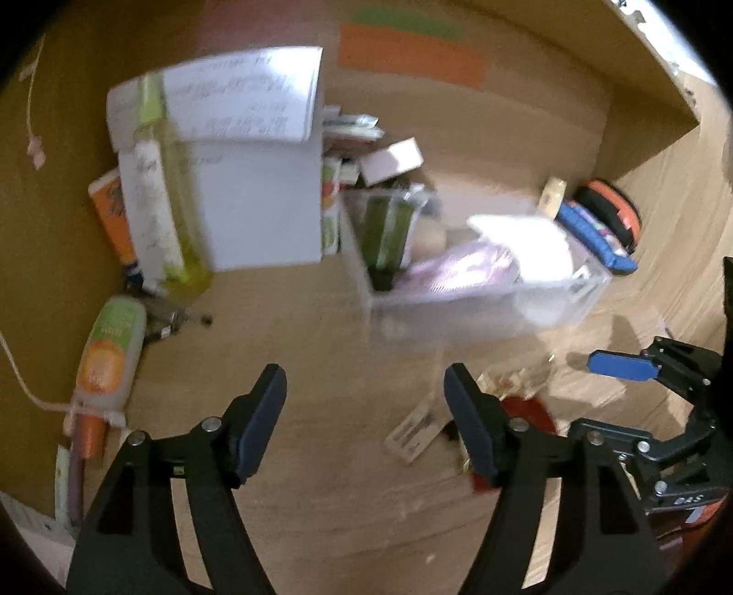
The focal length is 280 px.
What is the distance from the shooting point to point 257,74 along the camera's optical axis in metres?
0.140

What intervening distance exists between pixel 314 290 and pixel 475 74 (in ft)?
1.216

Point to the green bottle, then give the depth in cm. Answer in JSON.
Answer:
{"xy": [385, 229], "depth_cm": 19.3}

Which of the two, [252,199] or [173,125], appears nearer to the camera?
[173,125]

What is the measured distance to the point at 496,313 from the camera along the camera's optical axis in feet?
0.662

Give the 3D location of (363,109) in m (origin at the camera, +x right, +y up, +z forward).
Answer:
(-0.003, 0.242, 0.308)

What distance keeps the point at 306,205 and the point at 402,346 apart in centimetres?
16.1

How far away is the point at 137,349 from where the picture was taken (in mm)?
177

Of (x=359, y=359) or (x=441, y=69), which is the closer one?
(x=359, y=359)

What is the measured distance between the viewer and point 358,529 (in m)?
0.122

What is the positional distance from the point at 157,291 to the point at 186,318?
6.1 centimetres

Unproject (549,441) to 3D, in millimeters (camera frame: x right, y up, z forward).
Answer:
(56, -44, 63)

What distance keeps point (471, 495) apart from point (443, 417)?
62 mm

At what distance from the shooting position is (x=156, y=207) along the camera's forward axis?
179 millimetres

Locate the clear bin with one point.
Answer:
[486,297]

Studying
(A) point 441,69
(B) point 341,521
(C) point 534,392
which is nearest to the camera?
(B) point 341,521

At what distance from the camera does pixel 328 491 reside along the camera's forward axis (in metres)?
0.139

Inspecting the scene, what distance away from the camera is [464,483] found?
5.71 inches

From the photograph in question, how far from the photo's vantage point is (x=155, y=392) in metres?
0.167
